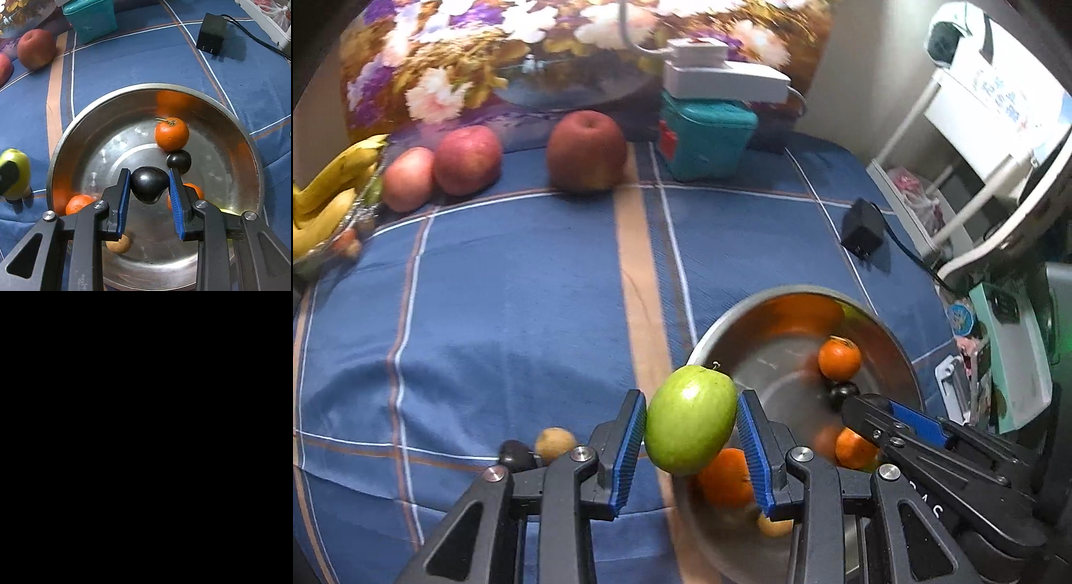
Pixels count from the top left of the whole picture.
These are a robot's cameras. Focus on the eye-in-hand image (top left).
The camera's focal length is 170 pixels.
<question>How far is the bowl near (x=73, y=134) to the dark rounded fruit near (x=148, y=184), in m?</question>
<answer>Roughly 0.112 m in a straight line.</answer>
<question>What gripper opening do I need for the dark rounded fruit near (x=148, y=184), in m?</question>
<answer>Approximately 0.026 m.</answer>
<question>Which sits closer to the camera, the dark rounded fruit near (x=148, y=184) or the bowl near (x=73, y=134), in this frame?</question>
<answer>It looks like the dark rounded fruit is nearer.</answer>
